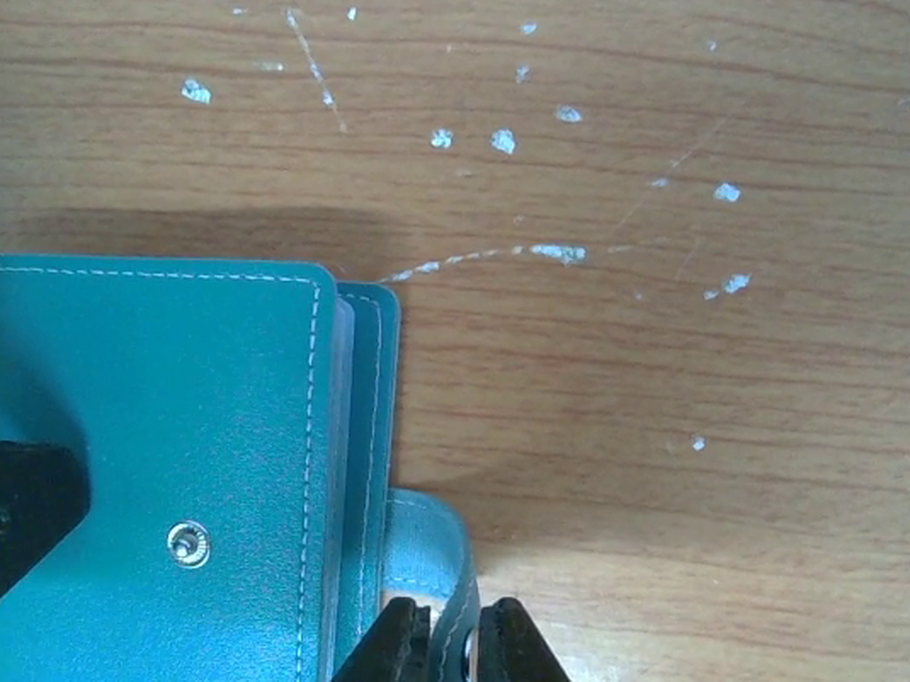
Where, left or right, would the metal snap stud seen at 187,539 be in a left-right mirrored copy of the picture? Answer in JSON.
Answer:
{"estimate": "right"}
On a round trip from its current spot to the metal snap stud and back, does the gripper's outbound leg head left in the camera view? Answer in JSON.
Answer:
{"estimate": "yes"}
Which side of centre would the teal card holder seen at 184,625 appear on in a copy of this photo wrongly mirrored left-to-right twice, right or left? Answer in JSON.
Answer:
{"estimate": "left"}
